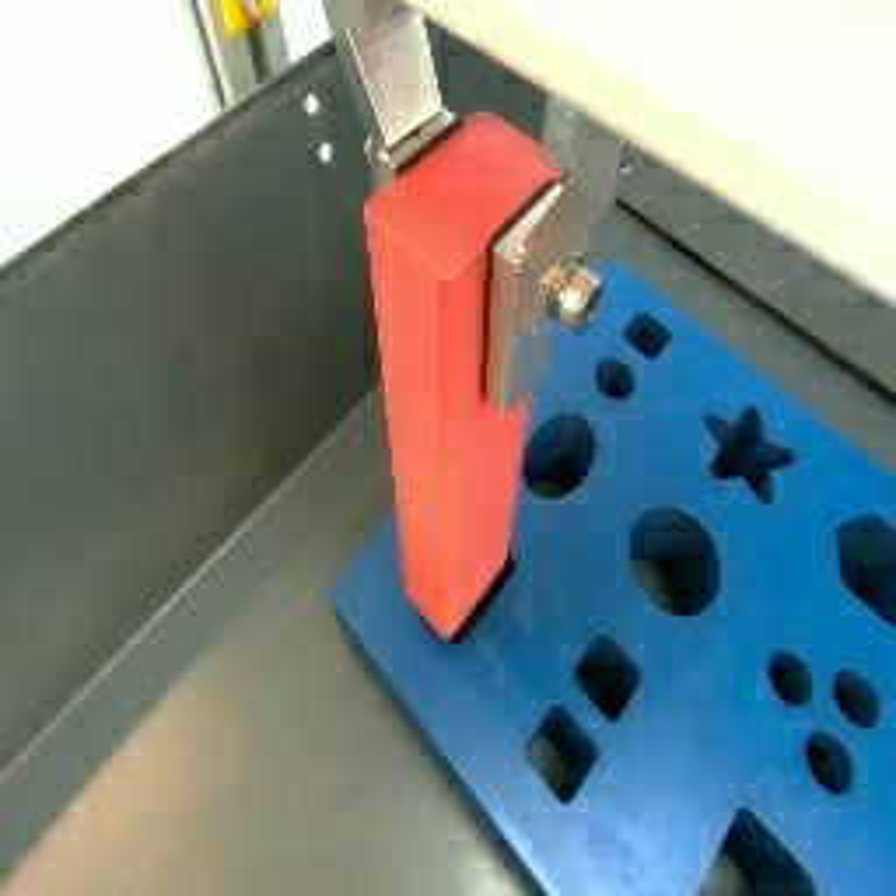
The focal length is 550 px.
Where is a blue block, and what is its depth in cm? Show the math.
Position in the image: (687, 656)
Edges: (509, 856), (858, 455)
Size in pixels = sqrt((858 - 509)**2 + (856 - 455)**2) = 532 px
True size ~ 23.0 cm
Depth = focal length * true size / size in pixels = 550 * 23.0 / 532 = 23.8 cm
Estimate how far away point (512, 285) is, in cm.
10.9
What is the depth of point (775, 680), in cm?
25.2
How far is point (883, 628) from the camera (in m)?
0.24
